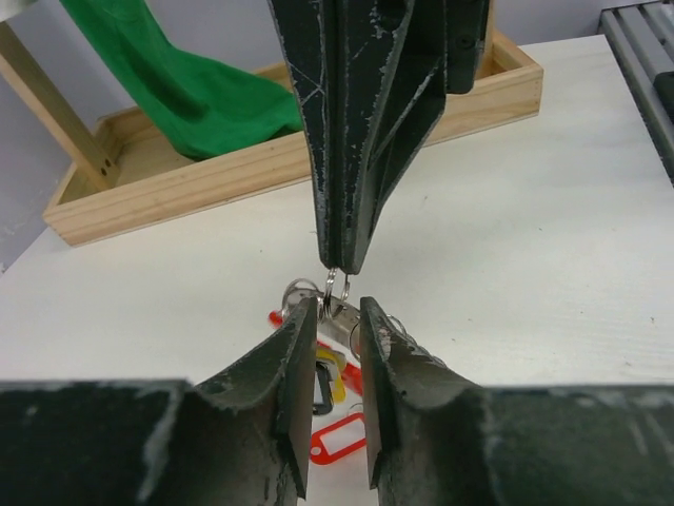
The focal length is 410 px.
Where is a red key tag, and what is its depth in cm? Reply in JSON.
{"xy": [329, 448], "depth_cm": 26.2}
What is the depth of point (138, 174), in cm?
56.1
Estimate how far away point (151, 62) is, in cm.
40.3
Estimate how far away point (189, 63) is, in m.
0.581
